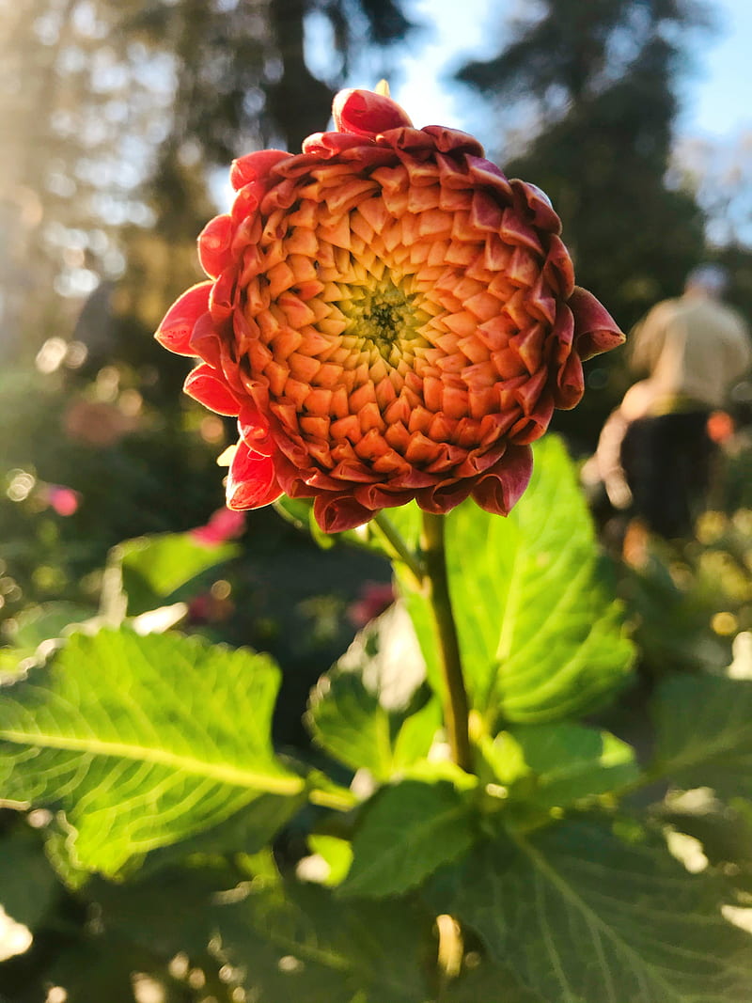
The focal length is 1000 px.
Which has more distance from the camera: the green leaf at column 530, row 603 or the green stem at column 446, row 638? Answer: green leaf
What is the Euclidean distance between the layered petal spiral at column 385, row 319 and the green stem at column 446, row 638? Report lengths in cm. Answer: 7.2
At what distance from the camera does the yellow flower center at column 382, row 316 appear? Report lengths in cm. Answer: 20.2
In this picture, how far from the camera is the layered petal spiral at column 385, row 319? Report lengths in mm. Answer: 202
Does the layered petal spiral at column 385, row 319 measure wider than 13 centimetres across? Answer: No
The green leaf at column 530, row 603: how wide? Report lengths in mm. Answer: 76
